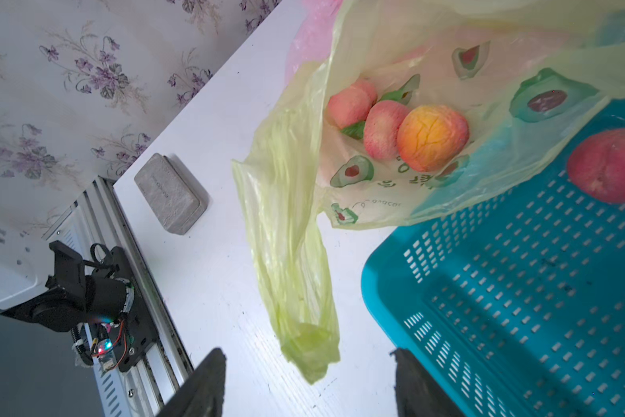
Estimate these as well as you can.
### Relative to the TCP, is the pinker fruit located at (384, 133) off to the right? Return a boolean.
true

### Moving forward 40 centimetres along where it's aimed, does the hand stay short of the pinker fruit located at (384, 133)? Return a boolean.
false

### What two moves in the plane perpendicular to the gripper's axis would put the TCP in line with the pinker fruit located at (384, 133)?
Move the gripper 84 millimetres to the right and 29 millimetres up.

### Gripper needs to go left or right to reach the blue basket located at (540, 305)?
I'd say right.

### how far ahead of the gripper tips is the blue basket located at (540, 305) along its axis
Roughly 129 millimetres ahead of the tips.

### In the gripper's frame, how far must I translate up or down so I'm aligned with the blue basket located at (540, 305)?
The up/down offset of the blue basket located at (540, 305) from the tool axis, in gripper coordinates, is 99 millimetres down.

